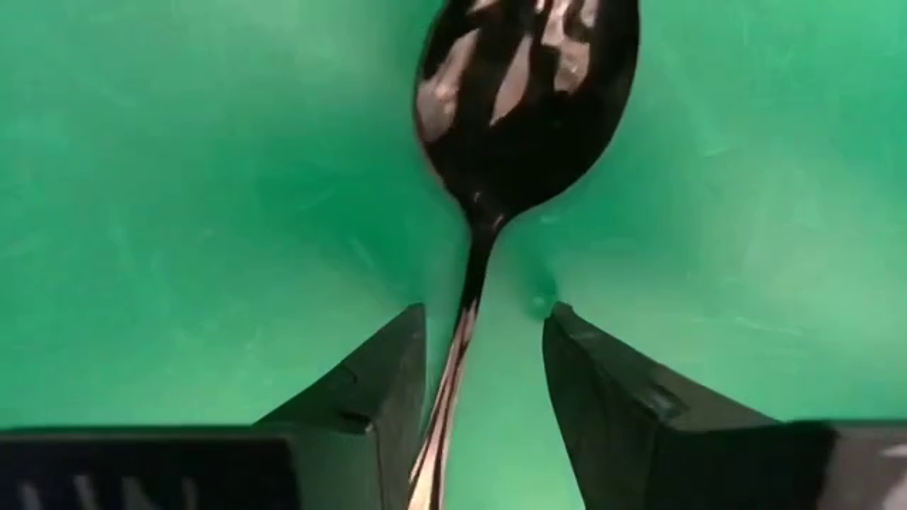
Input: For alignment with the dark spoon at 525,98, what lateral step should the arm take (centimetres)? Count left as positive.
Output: -0.5
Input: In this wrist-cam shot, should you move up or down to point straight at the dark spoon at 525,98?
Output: up
